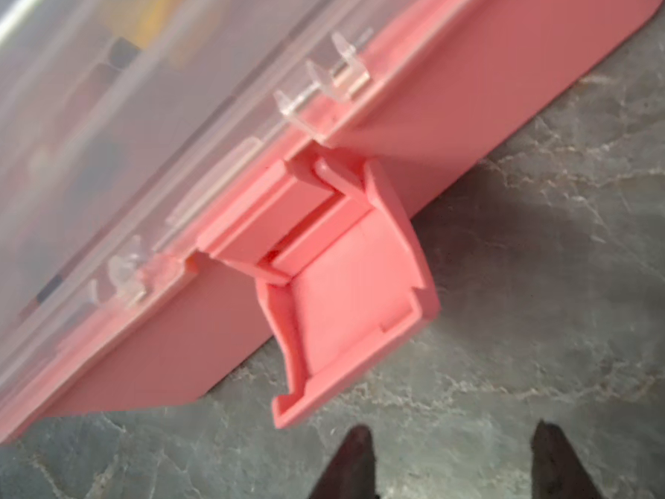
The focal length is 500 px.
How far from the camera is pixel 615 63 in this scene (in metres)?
0.14

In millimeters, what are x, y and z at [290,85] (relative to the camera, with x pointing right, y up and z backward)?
(-8, 32, -105)

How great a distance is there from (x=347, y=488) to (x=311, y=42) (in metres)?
0.07

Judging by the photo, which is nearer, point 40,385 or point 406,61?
point 406,61

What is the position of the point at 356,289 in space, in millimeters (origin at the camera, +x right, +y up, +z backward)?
(7, -9, -133)

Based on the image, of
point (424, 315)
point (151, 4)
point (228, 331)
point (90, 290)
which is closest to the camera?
point (151, 4)

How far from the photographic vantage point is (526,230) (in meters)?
0.15

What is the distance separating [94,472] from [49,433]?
5.1cm

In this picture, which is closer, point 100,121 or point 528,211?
point 100,121

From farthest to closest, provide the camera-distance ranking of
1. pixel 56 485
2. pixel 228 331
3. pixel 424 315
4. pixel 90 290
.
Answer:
pixel 56 485 → pixel 228 331 → pixel 90 290 → pixel 424 315

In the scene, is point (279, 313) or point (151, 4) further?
point (279, 313)

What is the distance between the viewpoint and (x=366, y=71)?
3.96 inches

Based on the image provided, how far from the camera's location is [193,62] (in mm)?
100

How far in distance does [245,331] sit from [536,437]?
12.6cm

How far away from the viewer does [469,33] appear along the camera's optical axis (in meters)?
0.10

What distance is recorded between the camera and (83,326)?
0.486ft

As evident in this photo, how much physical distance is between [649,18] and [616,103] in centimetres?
2.7

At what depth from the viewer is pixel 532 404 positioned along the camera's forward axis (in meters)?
0.14

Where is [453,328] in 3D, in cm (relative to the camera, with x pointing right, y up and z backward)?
(4.1, -2.4, -16.5)

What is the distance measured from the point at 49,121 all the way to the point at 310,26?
0.176 ft

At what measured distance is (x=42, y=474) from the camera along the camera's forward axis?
316 mm

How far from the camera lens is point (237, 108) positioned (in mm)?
110

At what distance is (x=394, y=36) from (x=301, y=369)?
0.270ft
